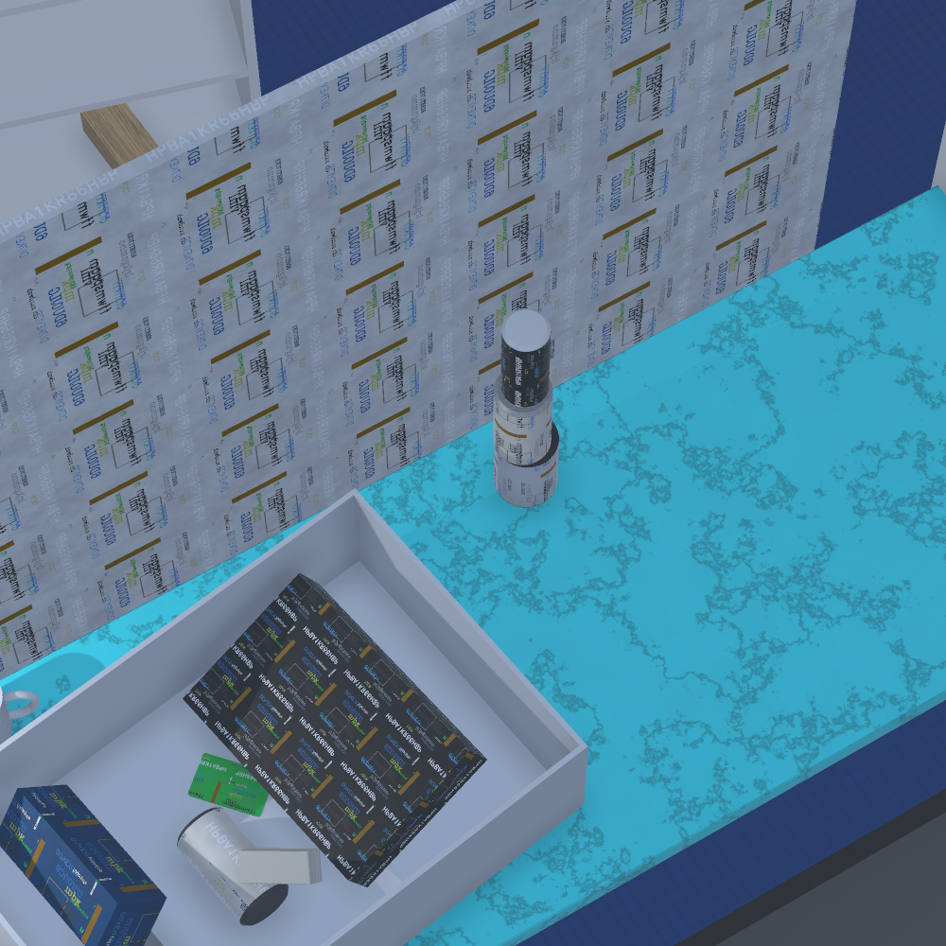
1. How far apart are the box at pixel [334, 730] and the block at pixel [280, 866] in real space, point to point (m)? Digits only.
0.17
2. Compare the spot at [827, 144] with the block at pixel [280, 866]: which one is closer to the camera?
block at pixel [280, 866]
3. Roughly how far is the spot at [470, 254] from the can at pixel [521, 428] in the actual scene (m)? Digits only.
0.44
